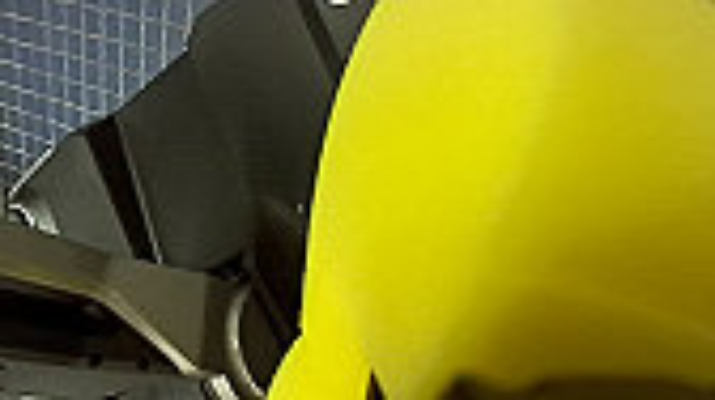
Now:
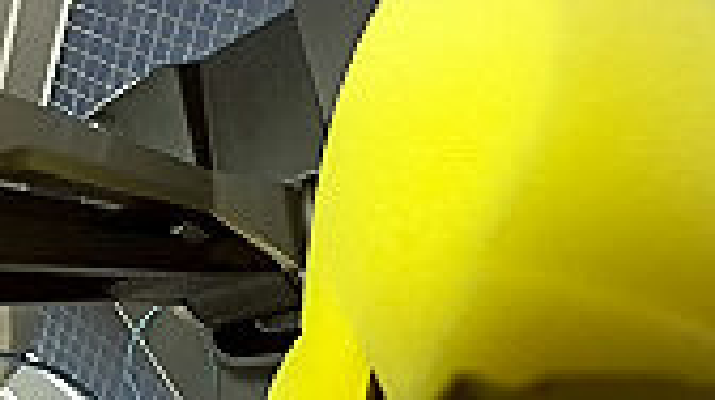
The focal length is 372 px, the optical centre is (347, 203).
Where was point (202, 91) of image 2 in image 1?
[122, 151]
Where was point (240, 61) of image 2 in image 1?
[155, 112]
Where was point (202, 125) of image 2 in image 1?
[129, 194]
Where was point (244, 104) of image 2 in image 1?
[169, 164]
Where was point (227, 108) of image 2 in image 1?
[153, 170]
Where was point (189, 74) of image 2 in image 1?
[102, 136]
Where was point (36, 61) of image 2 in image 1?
out of view
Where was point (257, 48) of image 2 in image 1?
[169, 96]
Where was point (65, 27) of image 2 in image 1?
out of view
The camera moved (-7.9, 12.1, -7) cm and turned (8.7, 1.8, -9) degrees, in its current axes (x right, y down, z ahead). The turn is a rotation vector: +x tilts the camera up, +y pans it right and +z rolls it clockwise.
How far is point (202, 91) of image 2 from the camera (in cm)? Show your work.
In image 1: (122, 151)
Lens distortion: small
With the camera's turn undone = (122, 151) rotated by (-8.7, -1.8, 9) degrees = (116, 172)
Disparity in x = 116 - 202 = -86 px
Pixels from centre = 116 - 347 = -231 px
Depth = (focal length * move right - pixels from centre * move ahead) / disparity = (372 * (-7.9) - (-231) * (-7)) / (-86) = (-2938.8 - 1617) / (-86) = -4555.8 / (-86) = 53.0 cm
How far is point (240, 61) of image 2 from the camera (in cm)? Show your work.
In image 1: (155, 112)
Lens distortion: small
With the camera's turn undone = (155, 112) rotated by (-8.7, -1.8, 9) degrees = (158, 140)
Disparity in x = 158 - 240 = -82 px
Pixels from centre = 158 - 347 = -189 px
Depth = (focal length * move right - pixels from centre * move ahead) / disparity = (372 * (-7.9) - (-189) * (-7)) / (-82) = (-2938.8 - 1323) / (-82) = -4261.8 / (-82) = 52.0 cm
